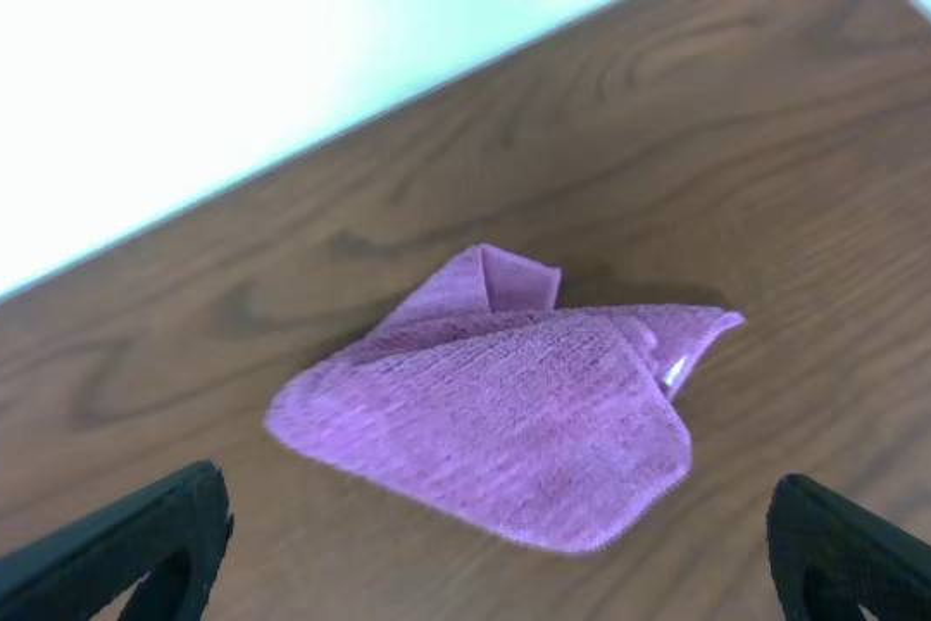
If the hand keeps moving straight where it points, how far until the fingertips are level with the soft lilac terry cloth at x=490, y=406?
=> 5.1 in
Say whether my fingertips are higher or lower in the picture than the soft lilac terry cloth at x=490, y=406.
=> lower
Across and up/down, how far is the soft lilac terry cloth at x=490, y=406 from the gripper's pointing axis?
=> left 0.1 in and down 2.6 in
